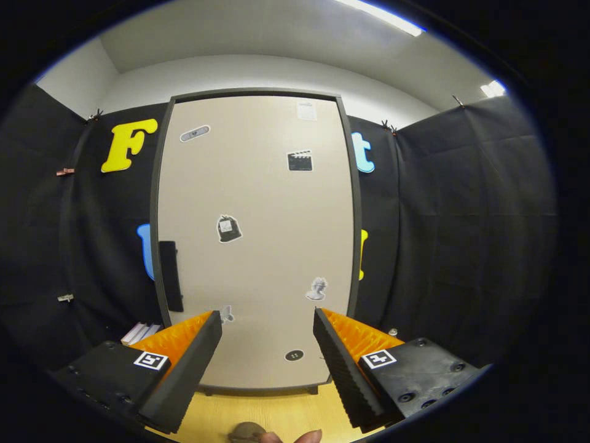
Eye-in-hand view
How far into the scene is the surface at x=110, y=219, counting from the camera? Close to 27.4 inches.
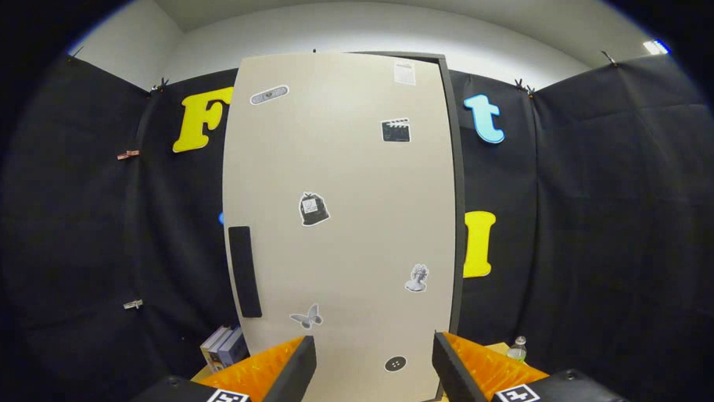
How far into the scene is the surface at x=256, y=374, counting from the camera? Close to 3.4 inches.
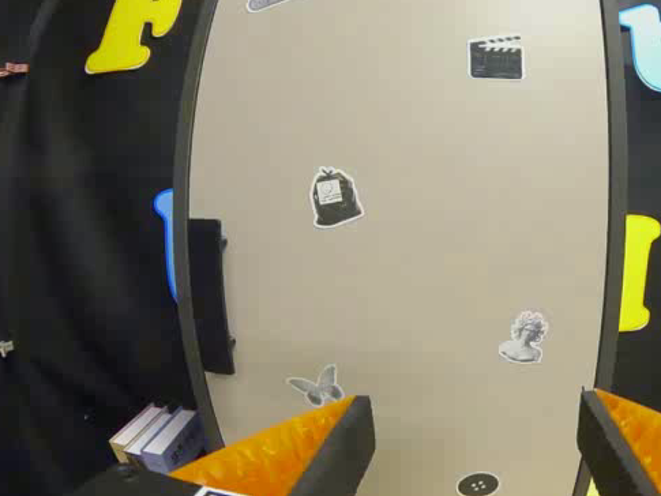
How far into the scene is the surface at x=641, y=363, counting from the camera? Close to 33.5 inches.
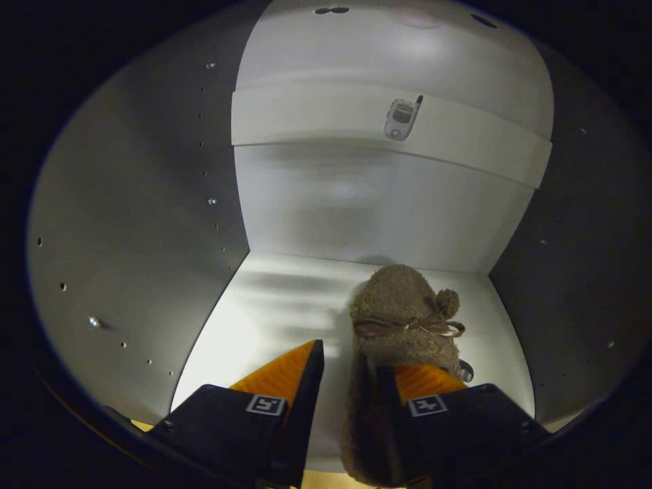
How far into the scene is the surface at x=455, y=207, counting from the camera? Close to 7.8 inches.
